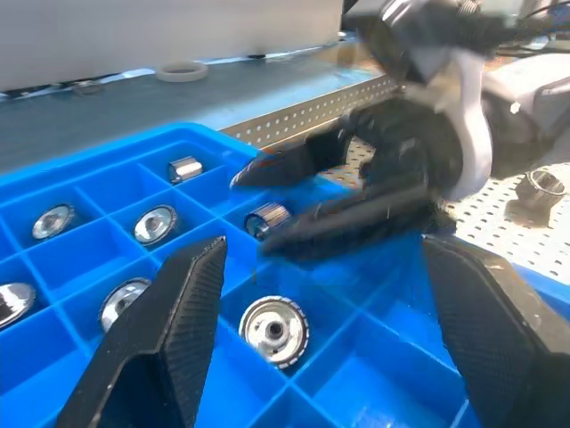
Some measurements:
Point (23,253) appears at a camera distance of 208 millimetres.
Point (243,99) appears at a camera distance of 562 millimetres.
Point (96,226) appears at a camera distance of 233 millimetres.
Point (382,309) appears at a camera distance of 206 millimetres.
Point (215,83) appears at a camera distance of 629 millimetres.
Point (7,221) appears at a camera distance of 238 millimetres.
